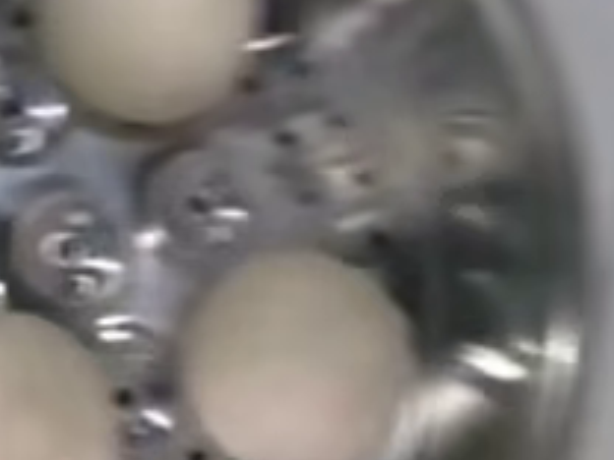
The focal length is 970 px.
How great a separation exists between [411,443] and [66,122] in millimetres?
154

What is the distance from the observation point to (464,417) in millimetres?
305

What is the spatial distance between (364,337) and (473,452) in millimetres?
45

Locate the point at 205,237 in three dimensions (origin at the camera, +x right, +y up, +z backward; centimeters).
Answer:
(-3.5, -0.2, -33.3)

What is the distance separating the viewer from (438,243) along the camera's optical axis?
1.118ft

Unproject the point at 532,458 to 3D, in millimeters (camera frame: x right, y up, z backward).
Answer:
(62, -65, -289)

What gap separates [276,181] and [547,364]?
0.109 m

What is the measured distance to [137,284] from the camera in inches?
12.59

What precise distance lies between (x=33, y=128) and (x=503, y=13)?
0.152 metres

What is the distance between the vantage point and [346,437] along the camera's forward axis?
29.6 cm

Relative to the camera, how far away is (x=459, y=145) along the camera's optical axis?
13.54 inches

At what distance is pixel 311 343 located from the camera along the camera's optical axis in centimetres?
29.5

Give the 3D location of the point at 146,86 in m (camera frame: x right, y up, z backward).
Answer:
(-0.053, 0.047, -0.319)

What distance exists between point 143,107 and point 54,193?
4.1 centimetres

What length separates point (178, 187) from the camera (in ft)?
1.098

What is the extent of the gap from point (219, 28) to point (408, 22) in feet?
0.222

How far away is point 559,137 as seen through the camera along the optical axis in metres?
0.325

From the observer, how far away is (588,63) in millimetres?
671
